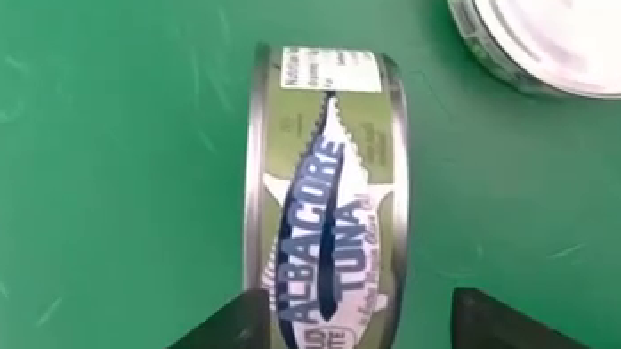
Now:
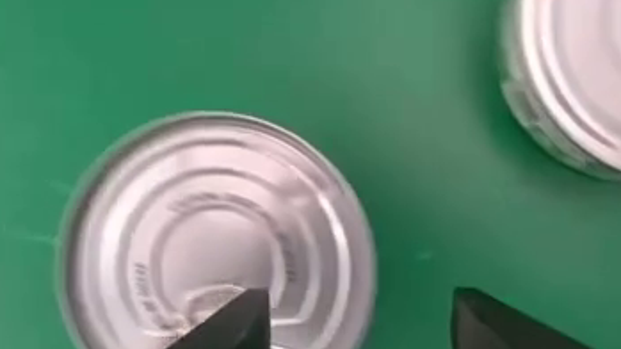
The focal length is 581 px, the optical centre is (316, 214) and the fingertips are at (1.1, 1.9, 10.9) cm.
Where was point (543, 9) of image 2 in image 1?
out of view
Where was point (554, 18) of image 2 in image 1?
out of view
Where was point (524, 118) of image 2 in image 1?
[464, 30]
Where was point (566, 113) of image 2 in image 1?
[503, 29]
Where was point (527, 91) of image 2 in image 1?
[469, 7]
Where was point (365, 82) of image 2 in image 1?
out of view
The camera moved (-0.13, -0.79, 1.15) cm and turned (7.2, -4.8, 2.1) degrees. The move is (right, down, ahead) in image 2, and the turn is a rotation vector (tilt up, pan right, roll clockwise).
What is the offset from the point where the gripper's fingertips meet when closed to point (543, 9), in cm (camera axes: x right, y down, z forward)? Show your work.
In image 1: out of view, so can't triangulate
Depth by eye ≈ 14.9 cm
Right of the camera = (x − centre x) × depth / focal length = (543 − 316) × 14.9 / 581 = 5.8 cm
Down from the camera = (y − centre y) × depth / focal length = (9 − 214) × 14.9 / 581 = -5.3 cm
Offset = (right, down, depth) − fingertips = (5.8, -5.3, 14.9) − (1.1, 1.9, 10.9) = (4.7, -7.2, 4.0) cm
Between the fingers? no
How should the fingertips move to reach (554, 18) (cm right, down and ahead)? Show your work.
In image 1: out of view, so can't triangulate
Depth by eye ≈ 14.8 cm
Right of the camera = (x − centre x) × depth / focal length = (554 − 316) × 14.8 / 581 = 6.1 cm
Down from the camera = (y − centre y) × depth / focal length = (18 − 214) × 14.8 / 581 = -5.0 cm
Offset = (right, down, depth) − fingertips = (6.1, -5.0, 14.8) − (1.1, 1.9, 10.9) = (5.0, -6.9, 3.9) cm
Between the fingers? no
